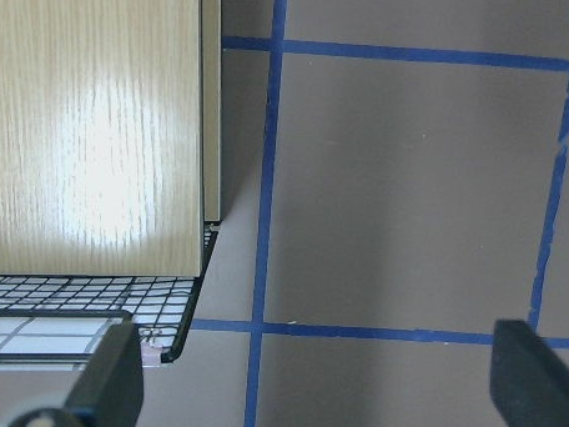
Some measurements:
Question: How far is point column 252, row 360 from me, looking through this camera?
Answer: ~50 cm

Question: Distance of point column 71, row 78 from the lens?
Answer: ~38 cm

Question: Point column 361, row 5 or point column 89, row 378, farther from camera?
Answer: point column 361, row 5

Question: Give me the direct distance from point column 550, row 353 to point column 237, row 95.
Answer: ~37 cm

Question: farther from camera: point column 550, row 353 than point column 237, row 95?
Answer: no

